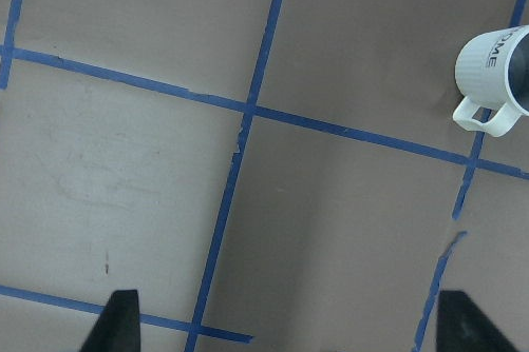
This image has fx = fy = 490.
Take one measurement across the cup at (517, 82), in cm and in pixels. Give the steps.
Actual size ≈ 7.9 cm
Edges: (517, 27), (517, 120)
Apparent size = 120 − 27 = 93 px
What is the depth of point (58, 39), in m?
0.473
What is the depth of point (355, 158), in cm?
50.3
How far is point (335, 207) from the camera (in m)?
0.508
